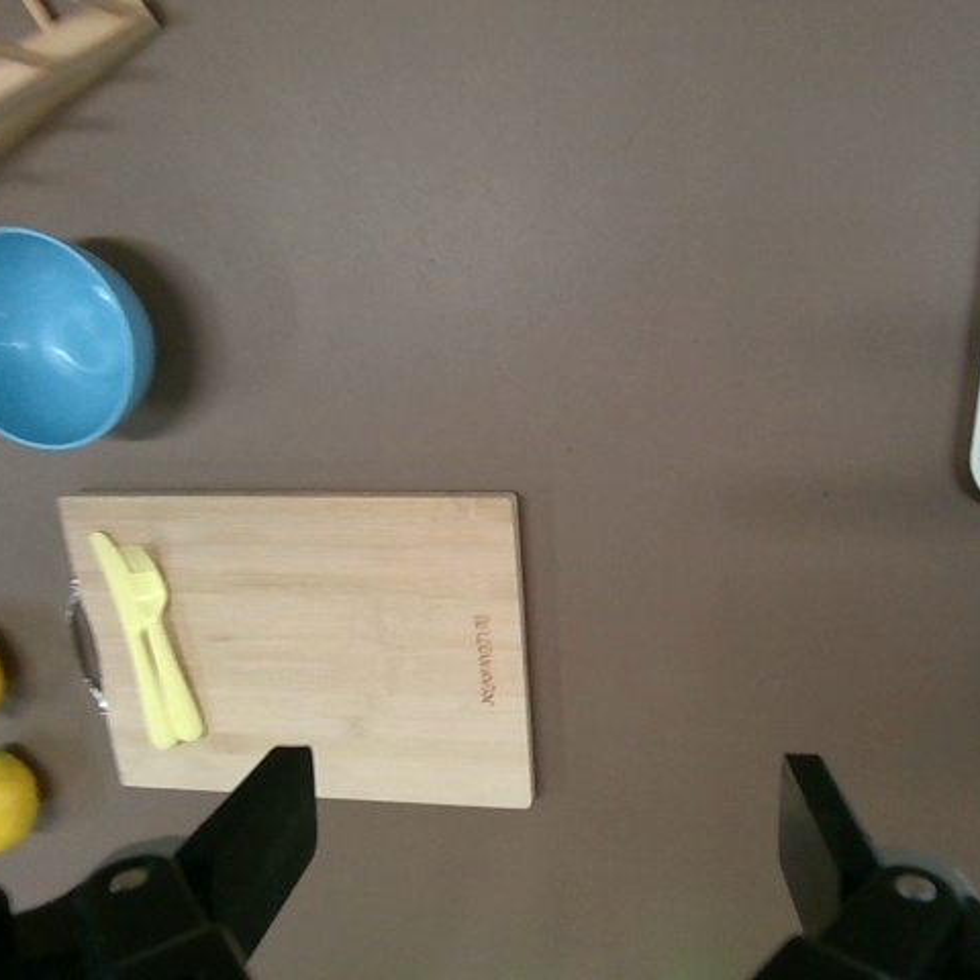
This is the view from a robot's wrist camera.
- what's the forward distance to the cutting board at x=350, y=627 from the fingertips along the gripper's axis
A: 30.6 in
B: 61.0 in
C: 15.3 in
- C
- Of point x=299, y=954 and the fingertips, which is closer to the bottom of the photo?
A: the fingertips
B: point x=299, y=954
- B
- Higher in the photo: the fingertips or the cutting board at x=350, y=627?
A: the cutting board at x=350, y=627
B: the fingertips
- A
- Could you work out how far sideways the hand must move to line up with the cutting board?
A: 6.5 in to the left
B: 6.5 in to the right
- A
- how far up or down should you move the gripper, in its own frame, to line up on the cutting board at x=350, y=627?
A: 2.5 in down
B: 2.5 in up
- A
